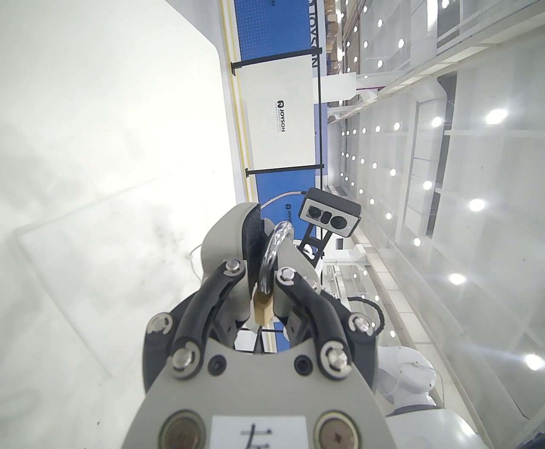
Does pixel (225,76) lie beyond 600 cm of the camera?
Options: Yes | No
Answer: No
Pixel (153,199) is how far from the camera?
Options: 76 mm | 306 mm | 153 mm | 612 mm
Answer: 306 mm
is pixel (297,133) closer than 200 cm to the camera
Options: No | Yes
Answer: No
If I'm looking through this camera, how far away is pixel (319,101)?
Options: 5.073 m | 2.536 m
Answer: 2.536 m
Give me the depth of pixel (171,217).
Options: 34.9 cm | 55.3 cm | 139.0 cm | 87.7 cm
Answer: 34.9 cm
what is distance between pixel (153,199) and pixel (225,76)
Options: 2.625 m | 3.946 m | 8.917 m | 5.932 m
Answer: 2.625 m
